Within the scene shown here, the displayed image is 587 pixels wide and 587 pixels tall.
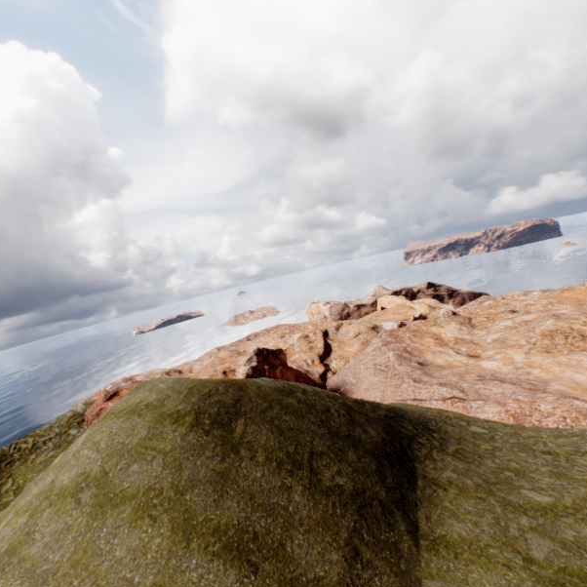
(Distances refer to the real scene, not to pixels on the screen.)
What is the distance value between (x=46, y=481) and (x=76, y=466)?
2.51m

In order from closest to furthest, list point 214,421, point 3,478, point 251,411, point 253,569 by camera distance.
1. point 253,569
2. point 214,421
3. point 251,411
4. point 3,478

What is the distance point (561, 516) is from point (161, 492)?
13684 mm

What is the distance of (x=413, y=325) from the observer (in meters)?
51.7

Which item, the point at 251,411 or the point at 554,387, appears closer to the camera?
the point at 251,411

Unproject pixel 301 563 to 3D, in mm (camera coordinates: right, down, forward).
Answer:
(217, 7158, 8151)

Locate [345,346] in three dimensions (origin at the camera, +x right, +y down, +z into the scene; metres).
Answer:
(9.17, 9.73, 54.93)

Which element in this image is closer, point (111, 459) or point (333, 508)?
point (333, 508)

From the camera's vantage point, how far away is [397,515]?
33.6 ft

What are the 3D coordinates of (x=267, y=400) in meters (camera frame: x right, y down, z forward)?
(-1.16, 4.89, 13.95)

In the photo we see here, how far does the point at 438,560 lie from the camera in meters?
9.02

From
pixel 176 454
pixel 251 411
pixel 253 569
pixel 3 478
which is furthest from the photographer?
pixel 3 478

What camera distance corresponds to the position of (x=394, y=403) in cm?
3077

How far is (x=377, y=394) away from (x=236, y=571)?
29431 millimetres

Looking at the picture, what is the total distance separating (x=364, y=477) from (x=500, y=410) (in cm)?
1773

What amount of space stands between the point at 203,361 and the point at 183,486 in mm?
49021

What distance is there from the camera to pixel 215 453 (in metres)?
10.8

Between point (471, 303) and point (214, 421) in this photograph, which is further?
point (471, 303)

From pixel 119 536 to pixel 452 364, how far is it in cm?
3529

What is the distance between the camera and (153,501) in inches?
363

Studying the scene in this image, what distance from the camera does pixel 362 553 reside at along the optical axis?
8.69 m

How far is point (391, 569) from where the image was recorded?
841 cm

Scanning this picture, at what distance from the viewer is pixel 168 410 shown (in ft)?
41.0
